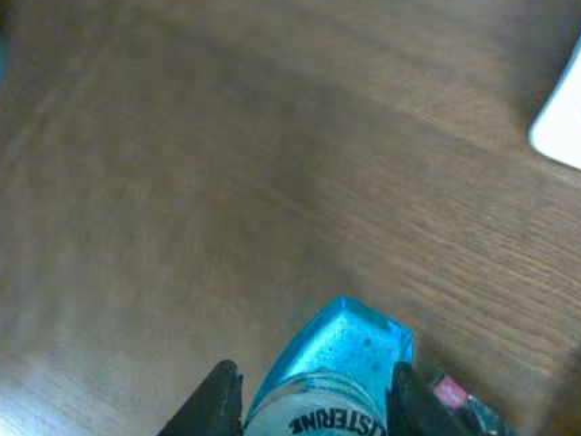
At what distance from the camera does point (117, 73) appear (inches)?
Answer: roughly 12.8 inches
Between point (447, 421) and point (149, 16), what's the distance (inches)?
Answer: roughly 13.7 inches
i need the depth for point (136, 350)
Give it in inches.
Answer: roughly 10.5 inches
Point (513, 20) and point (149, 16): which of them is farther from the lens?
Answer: point (149, 16)
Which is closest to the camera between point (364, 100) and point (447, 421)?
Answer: point (447, 421)
